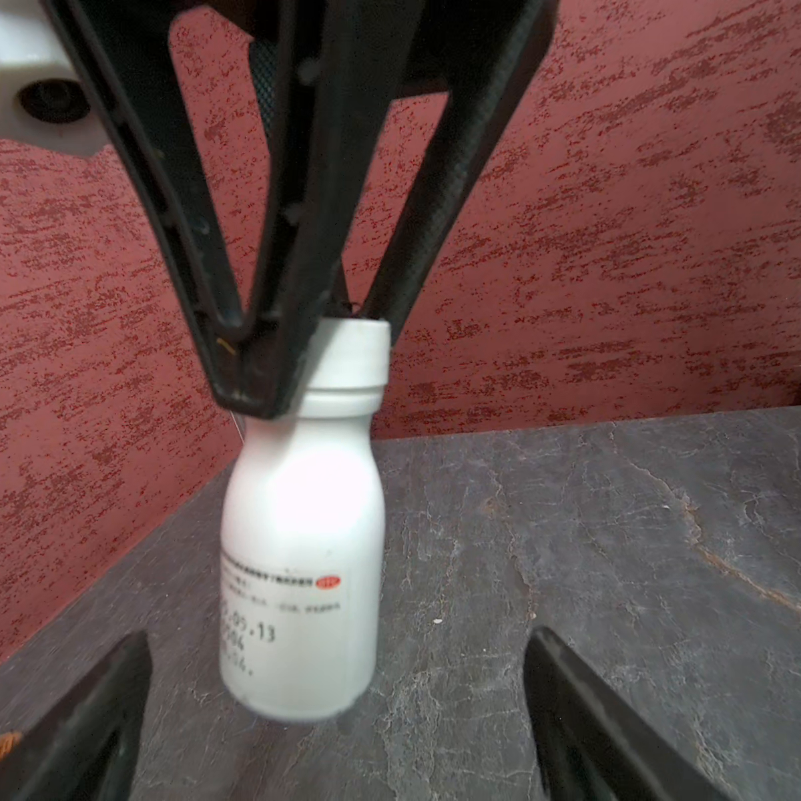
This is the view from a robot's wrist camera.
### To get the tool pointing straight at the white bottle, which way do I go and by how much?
5 millimetres left / 33 millimetres up

